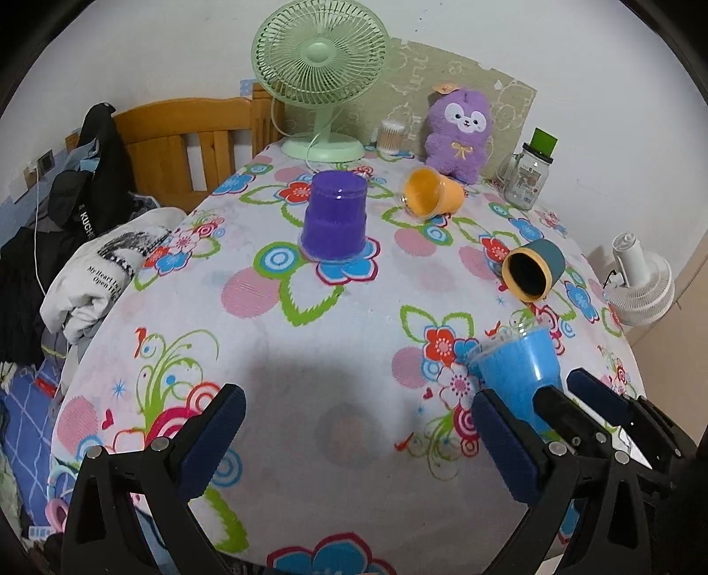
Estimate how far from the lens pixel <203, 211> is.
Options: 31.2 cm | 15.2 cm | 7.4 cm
31.2 cm
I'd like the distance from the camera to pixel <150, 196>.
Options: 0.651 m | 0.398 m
0.651 m
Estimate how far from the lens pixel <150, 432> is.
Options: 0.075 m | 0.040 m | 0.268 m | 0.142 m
0.142 m
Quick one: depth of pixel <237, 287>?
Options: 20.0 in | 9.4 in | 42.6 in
9.4 in
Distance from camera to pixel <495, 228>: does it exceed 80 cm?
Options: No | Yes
No
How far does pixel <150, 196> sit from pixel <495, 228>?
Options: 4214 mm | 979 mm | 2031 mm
979 mm
